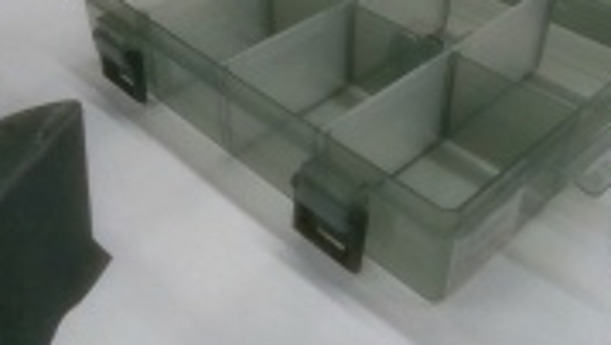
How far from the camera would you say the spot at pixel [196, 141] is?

In camera coordinates, the spot at pixel [196, 141] has a depth of 28.2 centimetres.

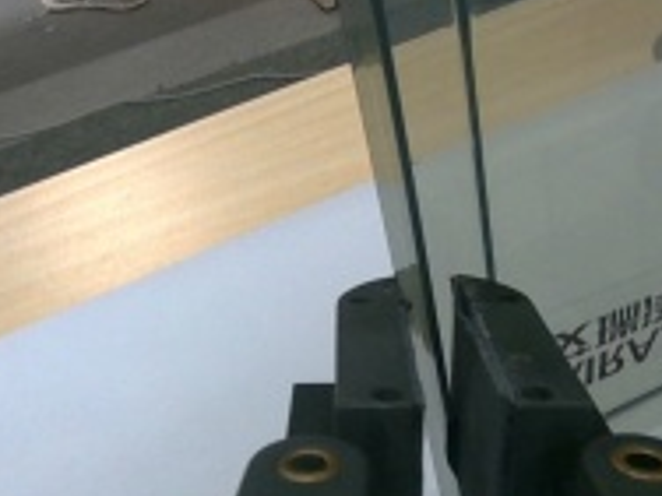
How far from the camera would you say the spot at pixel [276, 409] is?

In camera coordinates, the spot at pixel [276, 409] has a depth of 20.0 centimetres.

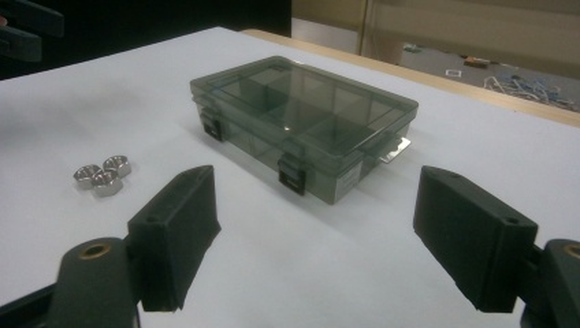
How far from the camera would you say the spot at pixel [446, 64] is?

In camera coordinates, the spot at pixel [446, 64] has a depth of 221.6 centimetres.

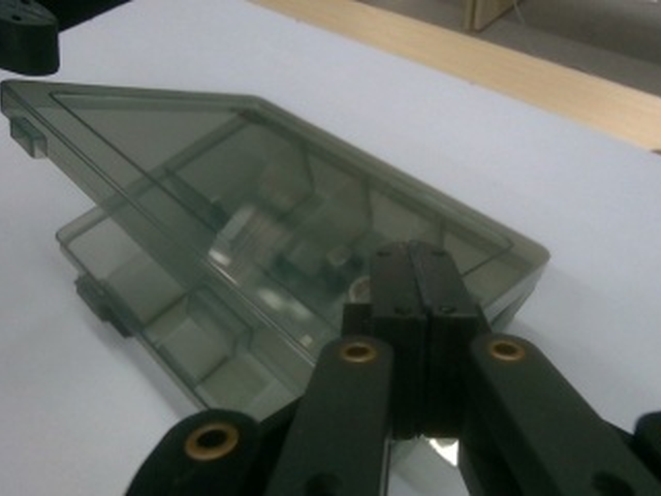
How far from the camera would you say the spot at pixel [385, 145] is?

In camera coordinates, the spot at pixel [385, 145] has a depth of 30.8 centimetres.

